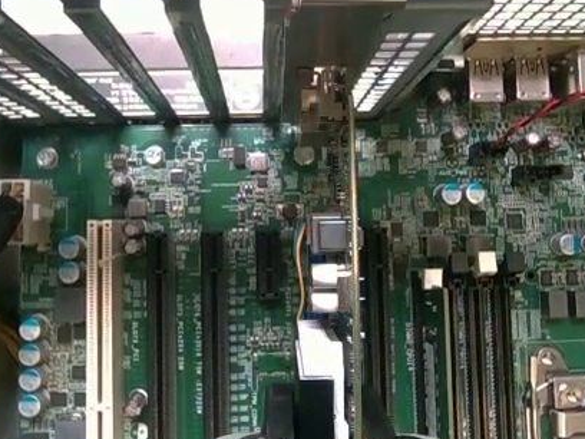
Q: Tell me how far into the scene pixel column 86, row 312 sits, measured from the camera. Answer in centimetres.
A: 20.8 cm
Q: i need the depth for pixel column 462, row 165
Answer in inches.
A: 8.9 in
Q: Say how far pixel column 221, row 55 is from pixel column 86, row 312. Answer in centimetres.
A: 11.2 cm
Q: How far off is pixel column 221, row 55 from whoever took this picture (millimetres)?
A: 151 mm
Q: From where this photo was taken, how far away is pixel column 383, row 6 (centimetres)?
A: 11.5 cm
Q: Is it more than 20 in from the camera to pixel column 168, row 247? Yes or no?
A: no
